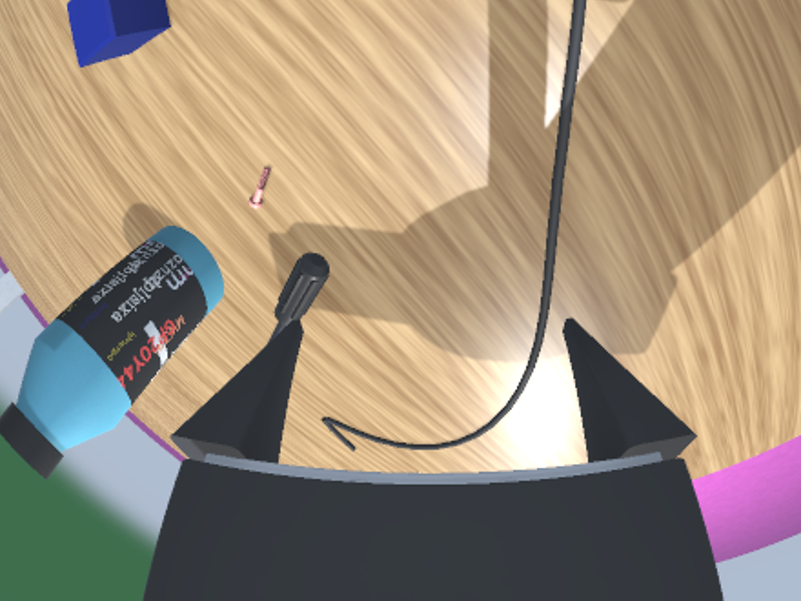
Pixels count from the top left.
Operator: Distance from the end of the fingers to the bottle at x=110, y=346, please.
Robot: approx. 12.5 cm
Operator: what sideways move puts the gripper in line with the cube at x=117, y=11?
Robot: 10.7 cm to the left
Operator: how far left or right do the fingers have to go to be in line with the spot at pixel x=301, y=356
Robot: 6.8 cm to the left
